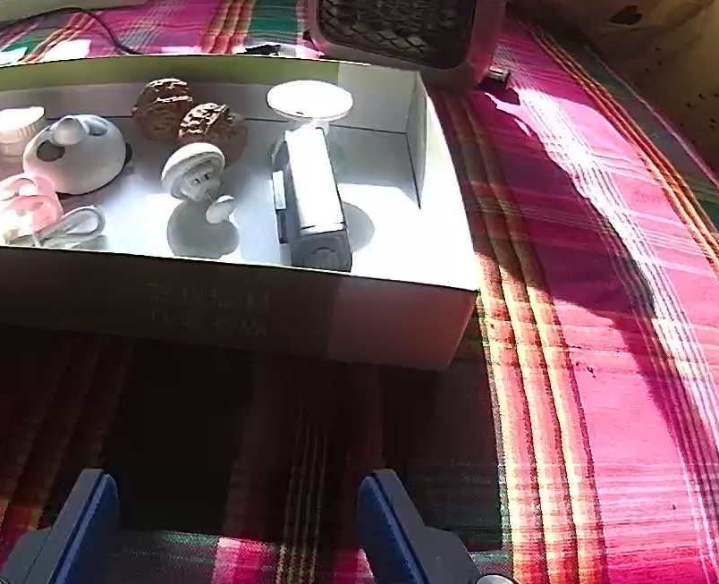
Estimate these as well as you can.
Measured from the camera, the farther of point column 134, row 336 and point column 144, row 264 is point column 134, row 336.
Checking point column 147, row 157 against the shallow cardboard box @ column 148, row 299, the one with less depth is the shallow cardboard box @ column 148, row 299.
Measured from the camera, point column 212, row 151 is 7.7 in away.
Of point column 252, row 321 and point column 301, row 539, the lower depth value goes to point column 301, row 539.
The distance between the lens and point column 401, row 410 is 6.2 in.
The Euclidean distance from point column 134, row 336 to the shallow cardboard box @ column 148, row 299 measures 0.9 in.
